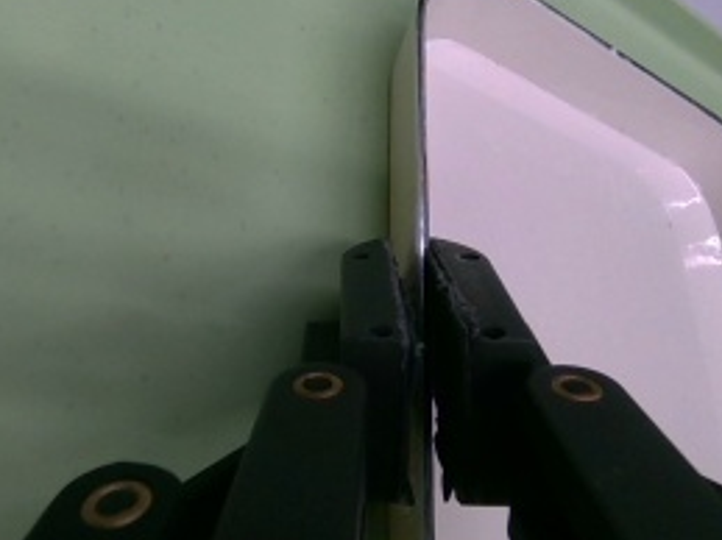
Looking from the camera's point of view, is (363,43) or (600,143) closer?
(363,43)

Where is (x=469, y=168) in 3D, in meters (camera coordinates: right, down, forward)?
(0.026, -0.024, 0.145)

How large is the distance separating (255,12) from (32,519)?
101 mm

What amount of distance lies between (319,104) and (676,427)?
0.430ft

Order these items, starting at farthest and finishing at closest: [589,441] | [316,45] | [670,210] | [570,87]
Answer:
[670,210] → [570,87] → [316,45] → [589,441]

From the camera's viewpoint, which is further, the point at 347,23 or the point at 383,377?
the point at 347,23

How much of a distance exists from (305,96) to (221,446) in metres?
0.072

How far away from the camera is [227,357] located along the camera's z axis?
0.327ft

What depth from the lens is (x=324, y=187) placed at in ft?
0.401

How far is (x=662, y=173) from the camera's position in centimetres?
19.9

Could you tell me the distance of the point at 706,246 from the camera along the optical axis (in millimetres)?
202

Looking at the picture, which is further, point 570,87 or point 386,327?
point 570,87

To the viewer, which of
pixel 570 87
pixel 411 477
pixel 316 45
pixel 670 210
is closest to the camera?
pixel 411 477

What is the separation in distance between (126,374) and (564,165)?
5.19 inches

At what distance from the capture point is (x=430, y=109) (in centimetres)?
14.2

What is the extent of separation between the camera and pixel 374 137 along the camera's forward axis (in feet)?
0.441

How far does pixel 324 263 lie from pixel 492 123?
0.070m

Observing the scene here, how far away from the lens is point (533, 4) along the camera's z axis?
0.477 ft

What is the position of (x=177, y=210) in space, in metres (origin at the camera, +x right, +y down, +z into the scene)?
(-0.031, -0.010, 0.103)

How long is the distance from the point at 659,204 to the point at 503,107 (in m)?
0.070

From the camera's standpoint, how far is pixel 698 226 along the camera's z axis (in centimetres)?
20.1

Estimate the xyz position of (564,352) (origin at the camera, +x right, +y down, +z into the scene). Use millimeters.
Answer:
(49, 20, 147)

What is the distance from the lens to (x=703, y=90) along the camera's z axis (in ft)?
0.821
